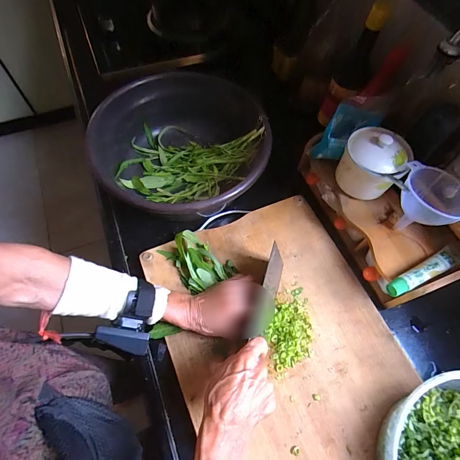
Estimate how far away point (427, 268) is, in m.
0.429
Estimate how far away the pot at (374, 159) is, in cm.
48.0
